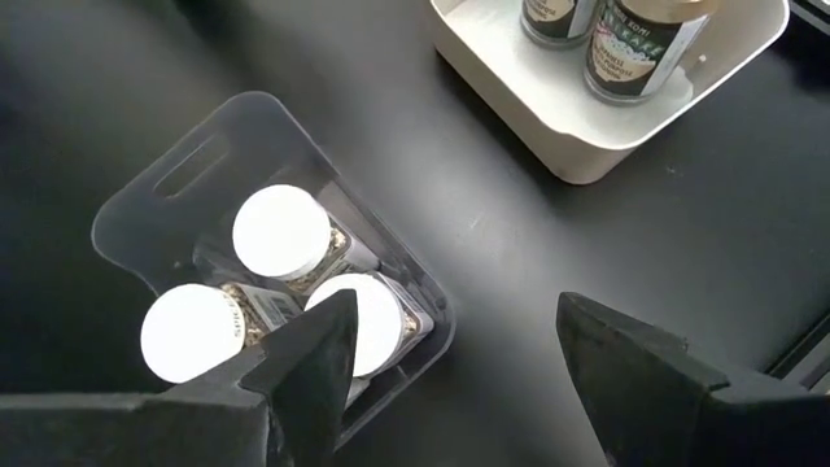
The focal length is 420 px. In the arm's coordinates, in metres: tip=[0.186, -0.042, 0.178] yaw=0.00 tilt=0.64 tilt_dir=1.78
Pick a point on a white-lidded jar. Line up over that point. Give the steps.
White-lidded jar: at (295, 247)
Going straight down, the gripper lands at: (478, 332)
Gap right in the image: about -0.080 m
Gap up in the image: about 0.034 m
Image right, in the arm's axes = (cos(yaw), sin(yaw)) = (cos(0.00), sin(0.00)) = (1.000, 0.000)
Image up, in the arm's axes = (-sin(yaw), cos(yaw)) = (0.000, 1.000)
Move = gap right * image right + gap up * image up = -0.080 * (1.000, 0.000) + 0.034 * (0.000, 1.000) = (-0.080, 0.034) m
Target = tip + move = (0.186, -0.042) + (-0.080, 0.034) = (0.106, -0.008) m
Length of the move = sqrt((-0.080)^2 + 0.034^2) = 0.087 m
Lined up before the move (within 0.02 m)? 0.087 >= 0.02, so no
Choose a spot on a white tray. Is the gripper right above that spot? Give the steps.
White tray: at (483, 26)
Going straight down, the gripper lands at: (478, 332)
Gap right in the image: about 0.011 m
Gap up in the image: about 0.237 m
Image right, in the arm's axes = (cos(yaw), sin(yaw)) = (cos(0.00), sin(0.00)) = (1.000, 0.000)
Image up, in the arm's axes = (-sin(yaw), cos(yaw)) = (0.000, 1.000)
Move = gap right * image right + gap up * image up = 0.011 * (1.000, 0.000) + 0.237 * (0.000, 1.000) = (0.011, 0.237) m
Target = tip + move = (0.186, -0.042) + (0.011, 0.237) = (0.197, 0.195) m
Length of the move = sqrt(0.011^2 + 0.237^2) = 0.237 m
Lined up (within 0.02 m)? 0.237 >= 0.02, so no
